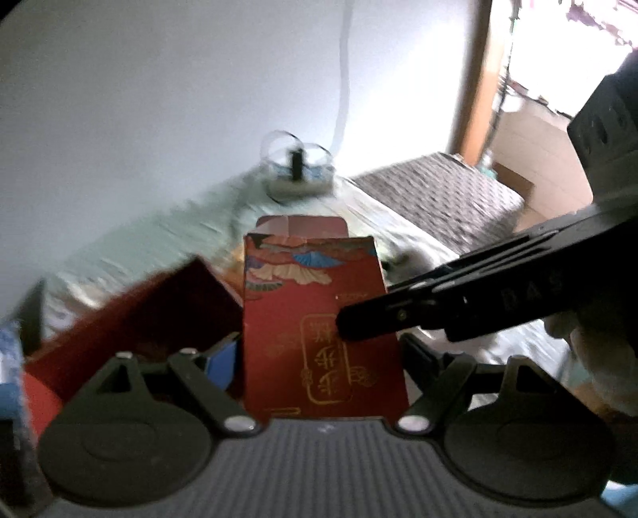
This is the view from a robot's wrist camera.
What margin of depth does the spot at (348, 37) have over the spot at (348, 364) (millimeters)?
504 mm
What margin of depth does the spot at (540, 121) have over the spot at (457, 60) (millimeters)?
707 mm
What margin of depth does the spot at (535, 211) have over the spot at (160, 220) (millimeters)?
1354 mm
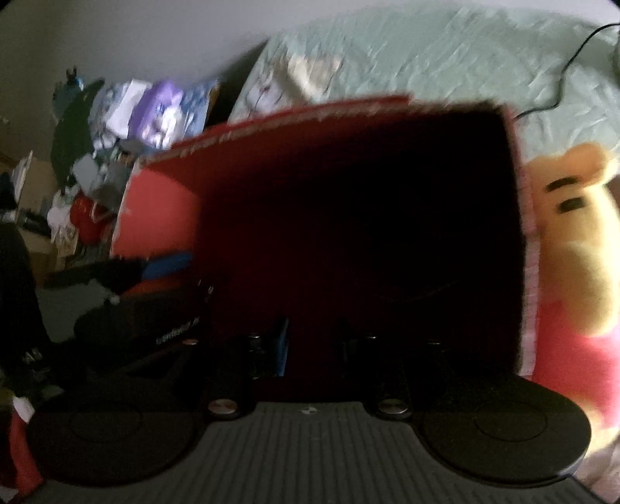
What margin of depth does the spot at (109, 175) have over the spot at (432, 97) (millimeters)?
158 mm
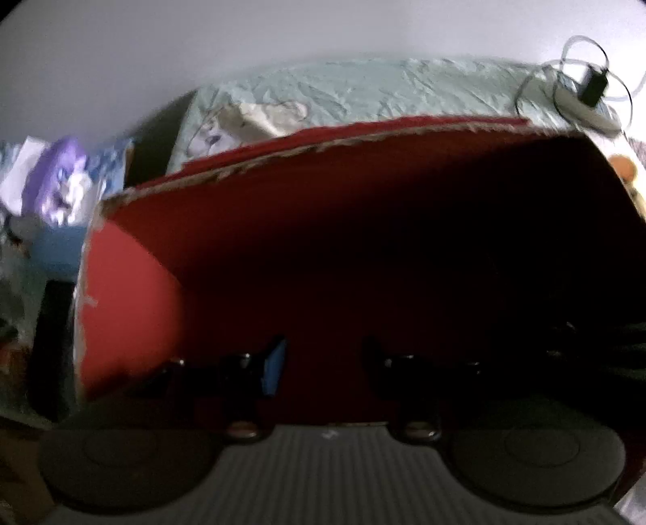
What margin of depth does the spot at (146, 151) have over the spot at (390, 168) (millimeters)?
262 mm
